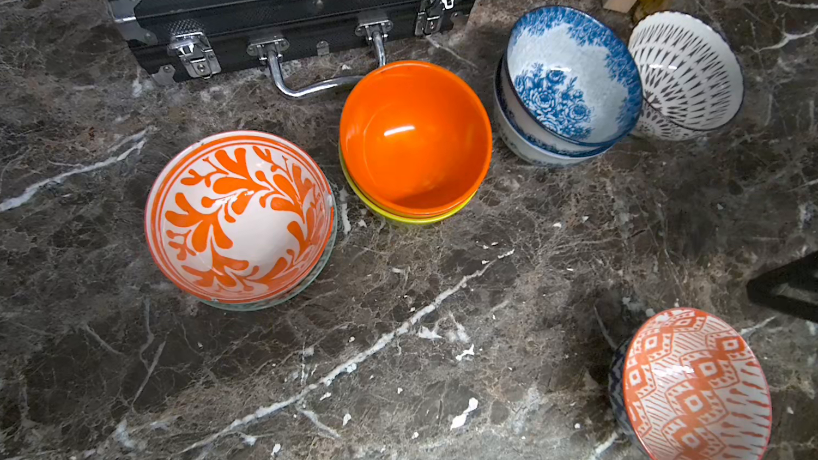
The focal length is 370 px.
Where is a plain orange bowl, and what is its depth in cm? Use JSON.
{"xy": [416, 137], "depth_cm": 30.0}
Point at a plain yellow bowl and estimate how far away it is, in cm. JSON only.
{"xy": [399, 219], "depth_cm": 26.3}
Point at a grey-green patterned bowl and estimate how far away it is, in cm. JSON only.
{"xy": [323, 260], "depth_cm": 24.1}
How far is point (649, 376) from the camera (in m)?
0.303
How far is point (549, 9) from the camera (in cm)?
29.2
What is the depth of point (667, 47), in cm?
34.7
